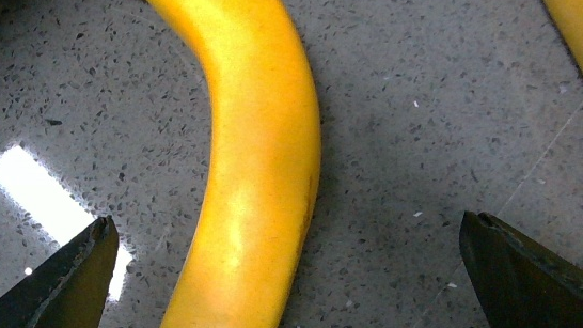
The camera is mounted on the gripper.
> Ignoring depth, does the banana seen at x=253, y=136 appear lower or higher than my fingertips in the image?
higher
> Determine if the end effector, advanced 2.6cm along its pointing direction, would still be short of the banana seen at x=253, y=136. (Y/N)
Y
